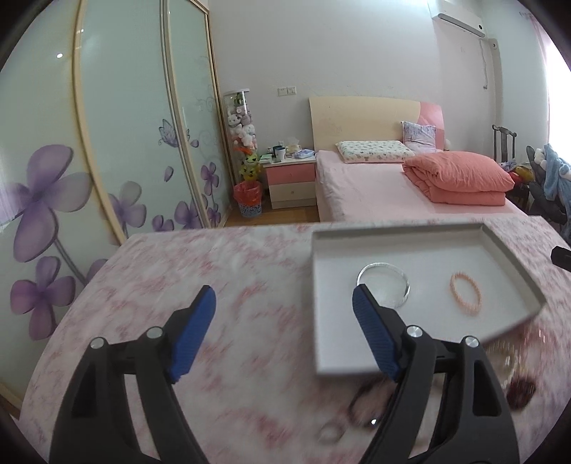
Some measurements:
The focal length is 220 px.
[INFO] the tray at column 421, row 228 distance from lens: 29.8 centimetres
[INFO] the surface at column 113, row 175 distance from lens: 72.0 centimetres
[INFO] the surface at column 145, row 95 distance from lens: 85.5 centimetres
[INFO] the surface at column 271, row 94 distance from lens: 182.6 centimetres
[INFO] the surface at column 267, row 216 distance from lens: 202.2 centimetres
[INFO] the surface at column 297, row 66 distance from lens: 166.0 centimetres
